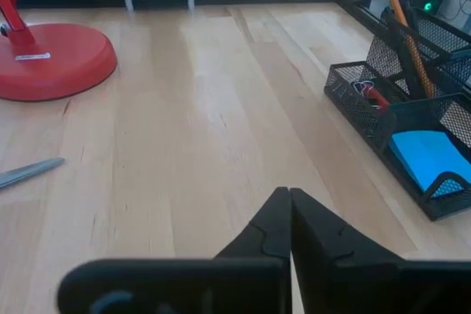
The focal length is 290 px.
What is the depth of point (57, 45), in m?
0.351
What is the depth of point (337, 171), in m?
0.285
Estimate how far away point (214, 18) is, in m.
0.511
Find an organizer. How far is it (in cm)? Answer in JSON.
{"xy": [451, 53], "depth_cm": 26.7}
